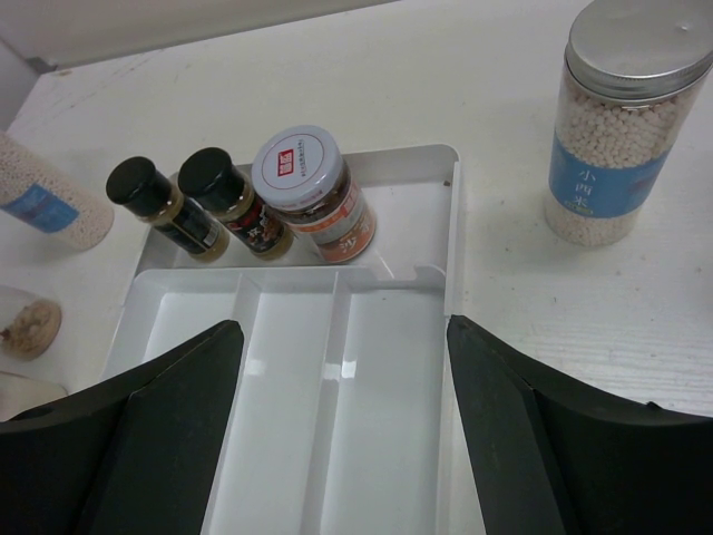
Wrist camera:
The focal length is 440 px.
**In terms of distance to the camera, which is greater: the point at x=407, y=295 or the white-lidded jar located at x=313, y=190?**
point at x=407, y=295

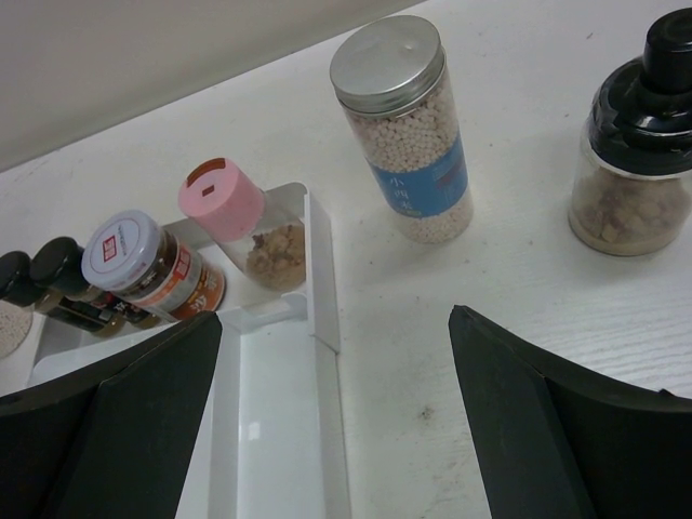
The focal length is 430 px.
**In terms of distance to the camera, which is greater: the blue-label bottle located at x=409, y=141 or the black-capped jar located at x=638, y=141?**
blue-label bottle

